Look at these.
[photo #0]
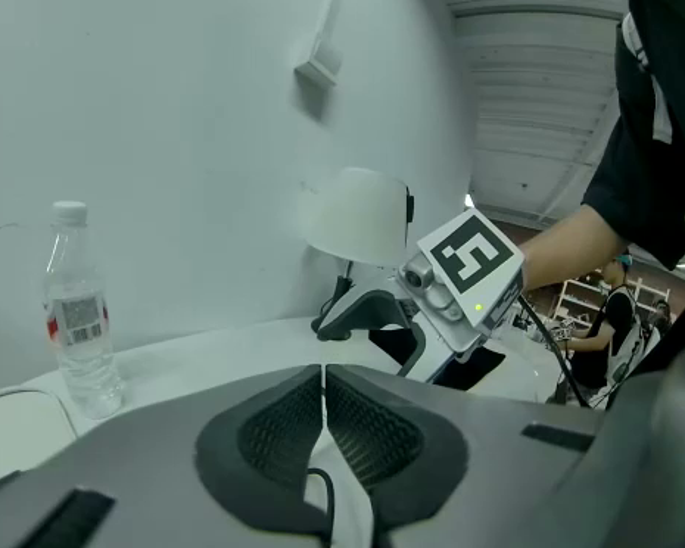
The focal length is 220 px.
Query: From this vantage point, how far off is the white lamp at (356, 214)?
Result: 15.3 in.
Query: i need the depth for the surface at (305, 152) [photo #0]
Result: 16.8 in.
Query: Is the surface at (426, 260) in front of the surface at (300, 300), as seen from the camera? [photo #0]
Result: Yes.
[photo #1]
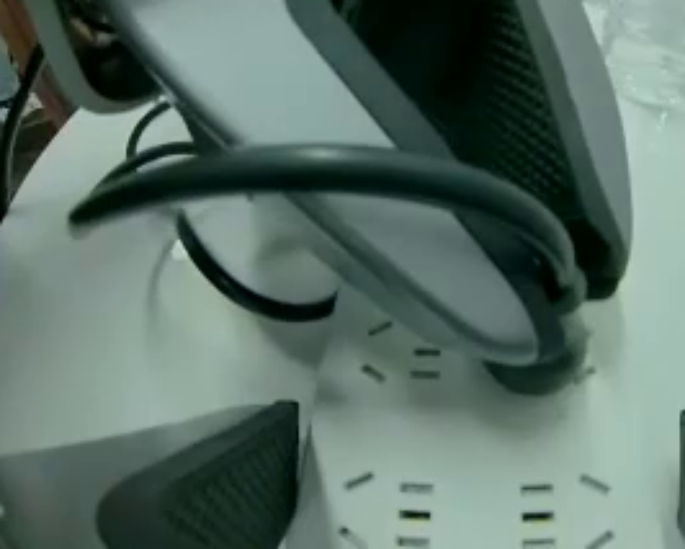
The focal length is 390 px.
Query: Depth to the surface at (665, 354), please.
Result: 4.3 in.
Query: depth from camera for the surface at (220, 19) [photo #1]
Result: 2.8 in.
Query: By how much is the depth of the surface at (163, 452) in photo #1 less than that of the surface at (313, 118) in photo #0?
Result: 14.0 in.
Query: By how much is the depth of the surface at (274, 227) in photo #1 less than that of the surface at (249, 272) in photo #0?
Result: 8.6 in.
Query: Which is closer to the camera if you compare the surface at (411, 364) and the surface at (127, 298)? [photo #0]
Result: The surface at (411, 364).
